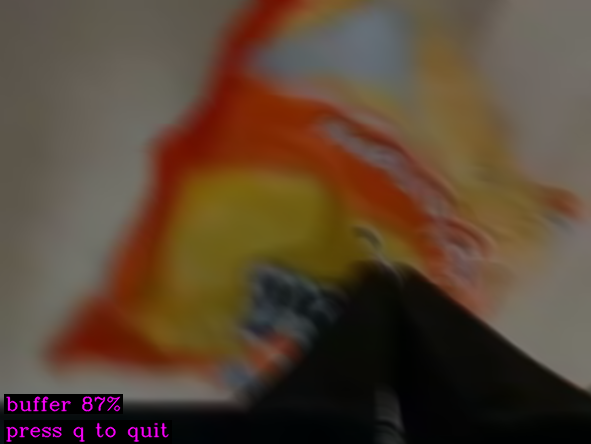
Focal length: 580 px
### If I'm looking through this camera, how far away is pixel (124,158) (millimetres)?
166

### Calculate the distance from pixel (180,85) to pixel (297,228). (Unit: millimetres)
52

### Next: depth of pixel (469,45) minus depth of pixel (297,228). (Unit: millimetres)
25

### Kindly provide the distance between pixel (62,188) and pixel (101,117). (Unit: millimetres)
24

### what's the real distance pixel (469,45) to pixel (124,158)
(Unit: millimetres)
104

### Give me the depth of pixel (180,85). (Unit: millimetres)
158

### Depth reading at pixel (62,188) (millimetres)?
167

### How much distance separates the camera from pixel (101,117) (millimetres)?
159

